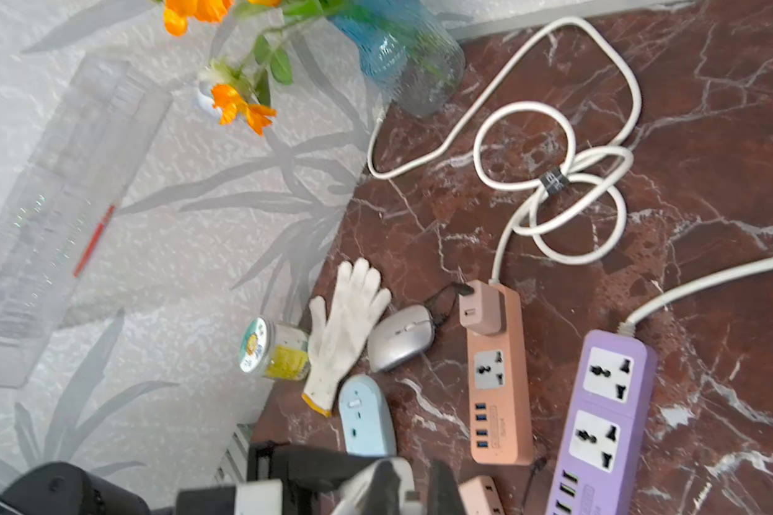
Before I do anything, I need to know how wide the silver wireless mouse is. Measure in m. ~0.057 m
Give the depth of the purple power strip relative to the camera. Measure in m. ~0.336 m
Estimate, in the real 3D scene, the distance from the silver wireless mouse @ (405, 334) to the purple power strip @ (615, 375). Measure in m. ~0.246 m
